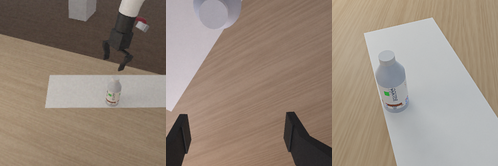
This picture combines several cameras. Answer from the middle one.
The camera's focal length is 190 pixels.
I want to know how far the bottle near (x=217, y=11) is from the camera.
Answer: around 7.7 inches
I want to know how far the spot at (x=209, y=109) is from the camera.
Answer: around 17.8 inches
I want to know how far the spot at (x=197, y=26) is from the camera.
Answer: around 13.4 inches
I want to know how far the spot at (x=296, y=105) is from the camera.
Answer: around 18.0 inches
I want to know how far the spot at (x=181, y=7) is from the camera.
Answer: around 12.7 inches
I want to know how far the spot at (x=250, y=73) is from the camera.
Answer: around 15.8 inches
